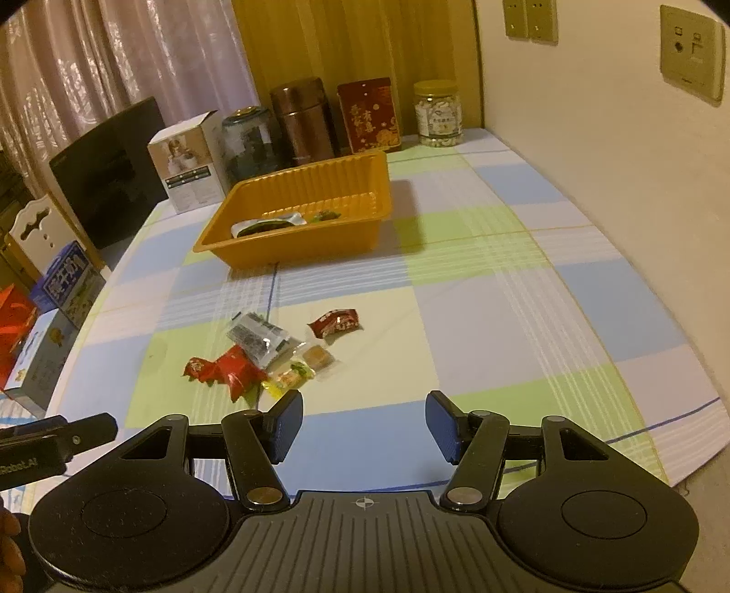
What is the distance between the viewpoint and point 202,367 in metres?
0.338

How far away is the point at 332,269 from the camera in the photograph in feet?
1.412

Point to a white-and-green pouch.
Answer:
[267, 225]

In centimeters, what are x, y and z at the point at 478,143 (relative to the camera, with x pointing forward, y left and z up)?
(64.6, -24.2, 37.4)

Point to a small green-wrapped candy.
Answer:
(330, 215)

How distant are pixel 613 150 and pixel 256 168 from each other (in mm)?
640

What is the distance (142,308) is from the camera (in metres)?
0.452

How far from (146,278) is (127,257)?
146 mm

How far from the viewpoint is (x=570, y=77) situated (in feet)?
1.106

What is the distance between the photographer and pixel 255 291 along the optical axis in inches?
16.98

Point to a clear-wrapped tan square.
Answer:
(318, 356)

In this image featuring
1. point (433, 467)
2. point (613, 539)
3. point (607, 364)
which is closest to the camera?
point (613, 539)

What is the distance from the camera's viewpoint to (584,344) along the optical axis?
28.8 cm

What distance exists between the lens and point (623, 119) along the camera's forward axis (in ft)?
0.903

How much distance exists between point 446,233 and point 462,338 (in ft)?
0.586

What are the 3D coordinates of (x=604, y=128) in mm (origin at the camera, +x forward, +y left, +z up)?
(317, -314, 247)

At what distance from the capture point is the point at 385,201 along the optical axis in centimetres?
39.9

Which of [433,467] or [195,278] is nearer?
[433,467]

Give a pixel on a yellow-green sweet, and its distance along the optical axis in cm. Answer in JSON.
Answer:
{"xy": [288, 377], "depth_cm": 31.3}

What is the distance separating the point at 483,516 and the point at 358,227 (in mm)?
378

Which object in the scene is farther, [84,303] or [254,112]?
[84,303]
